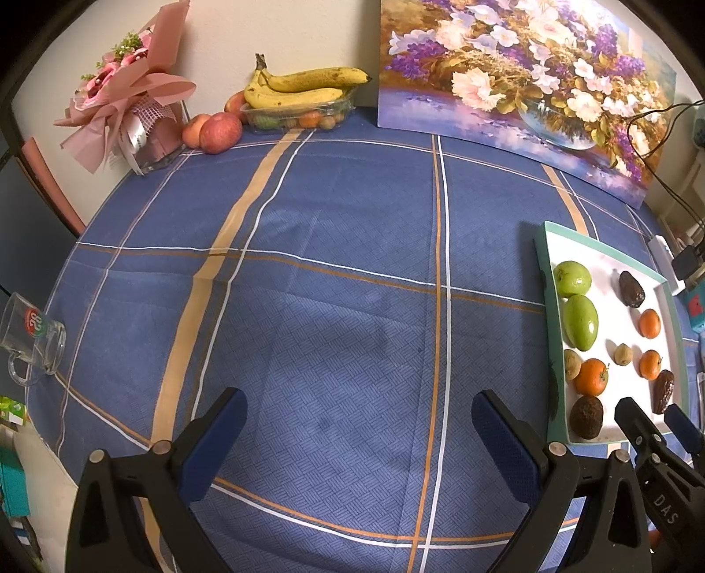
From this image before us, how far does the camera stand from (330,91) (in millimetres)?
323

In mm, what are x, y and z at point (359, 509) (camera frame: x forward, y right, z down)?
(156, 2, 143)

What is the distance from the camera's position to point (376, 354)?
209 mm

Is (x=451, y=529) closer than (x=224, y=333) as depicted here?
Yes

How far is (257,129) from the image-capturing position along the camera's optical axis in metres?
0.376

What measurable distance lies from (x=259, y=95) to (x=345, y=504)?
1.761 ft

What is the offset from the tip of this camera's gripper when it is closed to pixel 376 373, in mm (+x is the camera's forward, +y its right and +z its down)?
(72, 15, 14)

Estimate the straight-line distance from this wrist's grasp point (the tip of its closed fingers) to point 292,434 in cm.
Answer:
9.0

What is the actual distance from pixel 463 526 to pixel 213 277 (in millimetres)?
313

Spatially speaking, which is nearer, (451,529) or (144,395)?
(451,529)

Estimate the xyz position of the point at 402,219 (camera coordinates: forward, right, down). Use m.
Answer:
(0.270, 0.049, -0.095)

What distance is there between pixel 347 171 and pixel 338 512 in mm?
354

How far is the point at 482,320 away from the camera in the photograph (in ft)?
0.722

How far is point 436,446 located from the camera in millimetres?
176

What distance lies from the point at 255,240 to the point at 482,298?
0.232 metres

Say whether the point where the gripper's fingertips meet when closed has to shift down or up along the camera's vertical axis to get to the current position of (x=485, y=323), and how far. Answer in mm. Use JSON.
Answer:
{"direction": "up", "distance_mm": 23}

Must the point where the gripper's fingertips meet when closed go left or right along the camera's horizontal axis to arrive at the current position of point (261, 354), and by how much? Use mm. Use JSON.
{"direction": "left", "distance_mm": 78}

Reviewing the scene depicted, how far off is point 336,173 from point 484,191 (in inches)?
7.41

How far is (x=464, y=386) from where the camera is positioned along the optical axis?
195mm

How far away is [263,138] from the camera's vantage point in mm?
368

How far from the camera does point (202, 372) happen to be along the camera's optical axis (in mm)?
202

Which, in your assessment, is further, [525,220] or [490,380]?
[525,220]

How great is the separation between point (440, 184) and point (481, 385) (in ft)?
0.775

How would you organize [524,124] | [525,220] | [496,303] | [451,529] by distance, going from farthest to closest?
[524,124]
[525,220]
[496,303]
[451,529]

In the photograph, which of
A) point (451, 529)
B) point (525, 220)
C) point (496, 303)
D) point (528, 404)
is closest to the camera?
point (451, 529)

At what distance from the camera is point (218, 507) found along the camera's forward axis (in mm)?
151

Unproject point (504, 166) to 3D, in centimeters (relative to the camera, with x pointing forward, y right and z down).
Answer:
(32.2, 22.2, -21.6)
